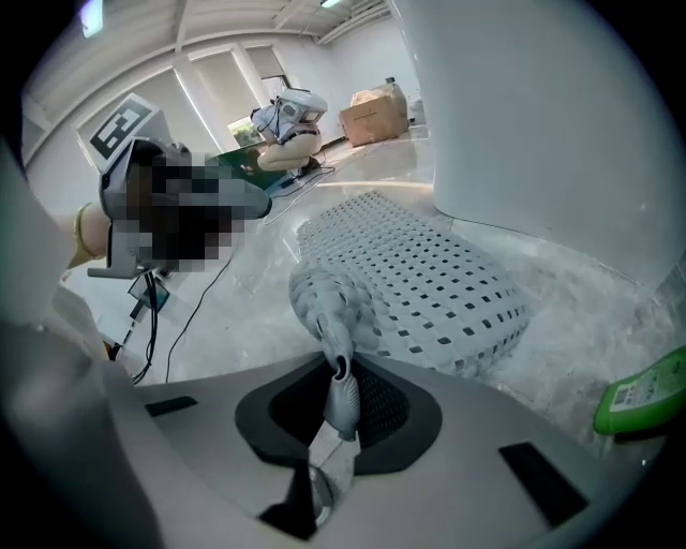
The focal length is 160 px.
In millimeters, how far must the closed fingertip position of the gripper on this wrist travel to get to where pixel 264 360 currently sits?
265

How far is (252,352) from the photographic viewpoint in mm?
311

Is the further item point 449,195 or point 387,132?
point 387,132

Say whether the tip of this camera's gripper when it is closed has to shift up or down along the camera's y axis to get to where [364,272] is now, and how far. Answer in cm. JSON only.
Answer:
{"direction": "up", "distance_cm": 5.2}

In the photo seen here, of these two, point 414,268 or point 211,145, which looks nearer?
point 414,268

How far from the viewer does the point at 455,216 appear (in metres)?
0.346

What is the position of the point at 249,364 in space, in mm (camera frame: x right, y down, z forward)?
(-194, 196, 293)

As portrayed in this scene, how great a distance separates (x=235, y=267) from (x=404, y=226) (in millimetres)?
658

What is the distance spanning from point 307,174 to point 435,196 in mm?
1353

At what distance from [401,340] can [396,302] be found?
0.188ft

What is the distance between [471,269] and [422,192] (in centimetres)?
38.1

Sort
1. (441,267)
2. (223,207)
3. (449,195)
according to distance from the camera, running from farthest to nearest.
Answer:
(449,195) > (441,267) > (223,207)

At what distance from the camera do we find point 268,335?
327 mm

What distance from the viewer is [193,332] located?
44.5 centimetres

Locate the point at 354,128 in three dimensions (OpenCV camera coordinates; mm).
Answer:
(167, -1688, 1521)

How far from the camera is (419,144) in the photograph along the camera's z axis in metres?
0.961

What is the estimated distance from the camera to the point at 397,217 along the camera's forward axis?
43.2 centimetres

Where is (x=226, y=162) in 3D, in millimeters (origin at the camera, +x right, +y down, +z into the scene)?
(-1212, -1179, 1325)

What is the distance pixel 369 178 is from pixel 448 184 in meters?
0.499

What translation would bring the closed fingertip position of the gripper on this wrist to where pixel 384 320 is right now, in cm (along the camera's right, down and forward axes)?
(6.8, 1.3, 11.0)

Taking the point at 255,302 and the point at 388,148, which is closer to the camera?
the point at 255,302

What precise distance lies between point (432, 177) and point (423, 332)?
2.032ft

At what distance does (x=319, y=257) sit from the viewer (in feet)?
1.422

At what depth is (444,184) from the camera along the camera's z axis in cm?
32.2

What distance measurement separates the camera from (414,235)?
36.0 cm

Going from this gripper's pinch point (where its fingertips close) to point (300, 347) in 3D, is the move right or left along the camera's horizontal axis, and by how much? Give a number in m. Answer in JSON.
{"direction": "left", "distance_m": 0.066}

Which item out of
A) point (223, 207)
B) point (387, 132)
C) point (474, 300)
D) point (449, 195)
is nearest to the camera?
point (223, 207)
